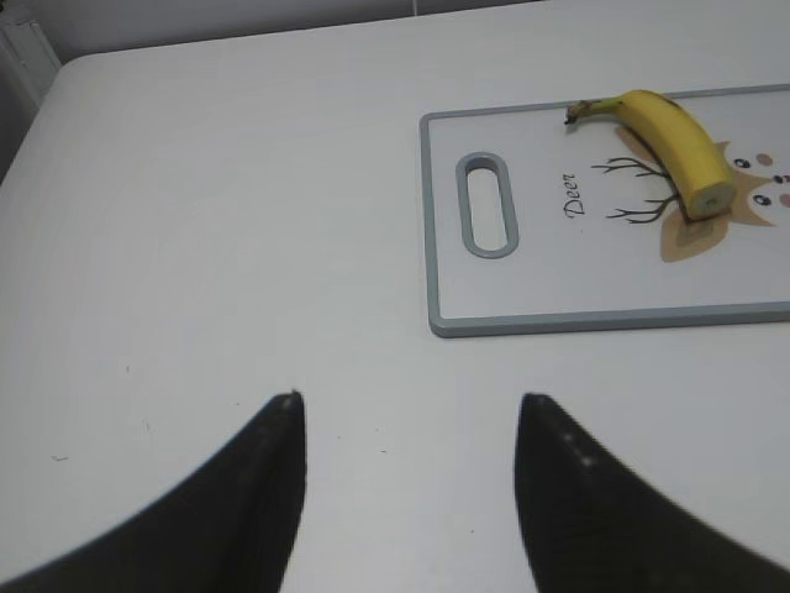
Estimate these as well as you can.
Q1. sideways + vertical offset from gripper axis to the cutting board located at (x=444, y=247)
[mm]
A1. Right by 30 millimeters and down by 63 millimeters.

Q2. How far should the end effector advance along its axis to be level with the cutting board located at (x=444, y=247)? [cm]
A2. 31.5 centimeters.

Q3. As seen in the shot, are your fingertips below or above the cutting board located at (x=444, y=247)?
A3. Below.

